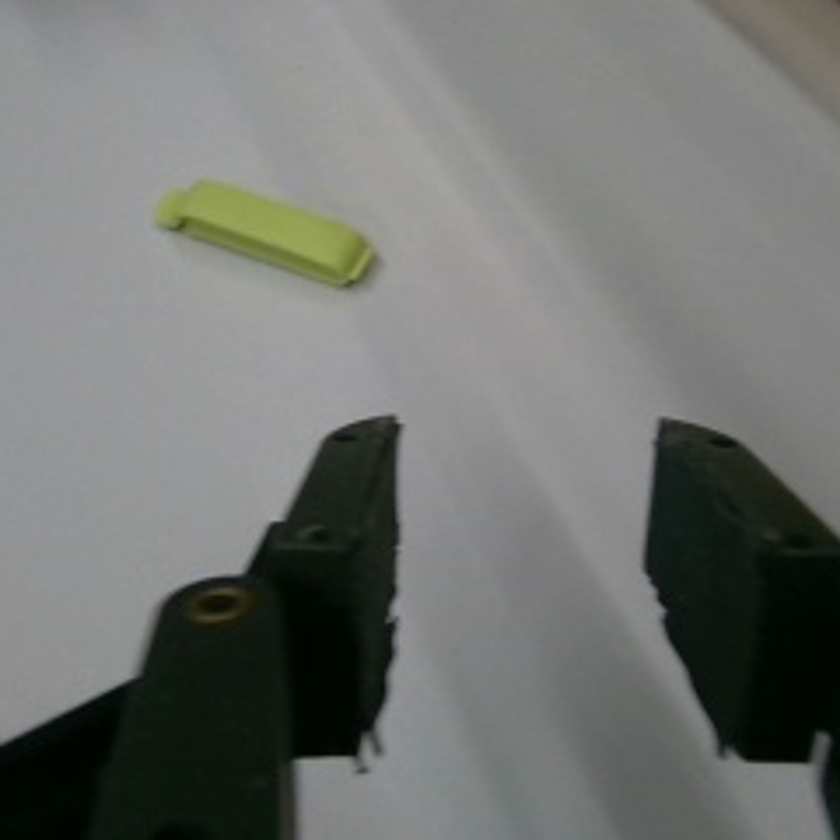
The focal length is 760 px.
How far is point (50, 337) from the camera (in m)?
0.205
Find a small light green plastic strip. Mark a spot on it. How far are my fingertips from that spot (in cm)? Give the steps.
Where the fingertips would meet: at (510, 464), depth ≈ 11.2 cm
Small light green plastic strip: at (222, 215), depth ≈ 20.4 cm
Forward = object depth − fingertip depth = 20.4 − 11.2 = 9.2 cm
Right of the fingertips ≈ -7.0 cm
Down from the fingertips ≈ -6.1 cm
Straight-line distance = √(forward² + right² + down²) = √(9.2² + (-7.0)² + (-6.1)²) = 13.1 cm
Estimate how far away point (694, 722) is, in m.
0.147
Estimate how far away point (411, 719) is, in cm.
15.2
